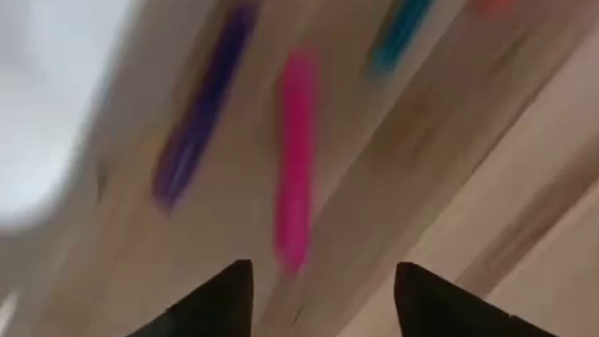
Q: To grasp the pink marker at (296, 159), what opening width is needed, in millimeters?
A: 13 millimeters
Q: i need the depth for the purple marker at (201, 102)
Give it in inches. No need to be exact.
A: 6 inches
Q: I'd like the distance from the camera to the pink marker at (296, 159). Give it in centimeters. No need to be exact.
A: 17 centimeters
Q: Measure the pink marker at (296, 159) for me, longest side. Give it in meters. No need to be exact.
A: 0.10 meters
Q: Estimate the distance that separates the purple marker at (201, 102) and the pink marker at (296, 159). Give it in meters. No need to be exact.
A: 0.04 meters
